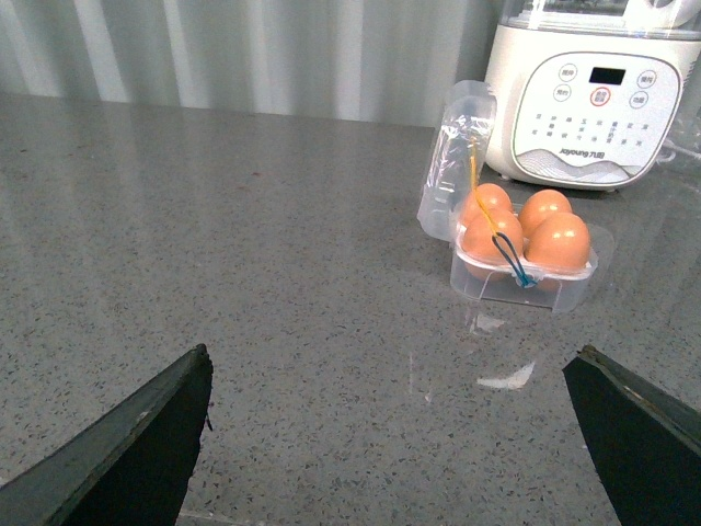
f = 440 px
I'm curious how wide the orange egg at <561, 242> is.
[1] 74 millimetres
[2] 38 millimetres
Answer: 2
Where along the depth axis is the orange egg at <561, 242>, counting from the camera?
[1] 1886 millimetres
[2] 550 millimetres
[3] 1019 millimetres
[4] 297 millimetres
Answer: 4
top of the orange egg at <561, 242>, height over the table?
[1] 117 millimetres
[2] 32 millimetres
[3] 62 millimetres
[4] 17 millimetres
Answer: 3
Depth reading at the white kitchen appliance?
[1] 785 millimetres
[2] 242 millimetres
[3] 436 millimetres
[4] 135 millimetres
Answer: 3
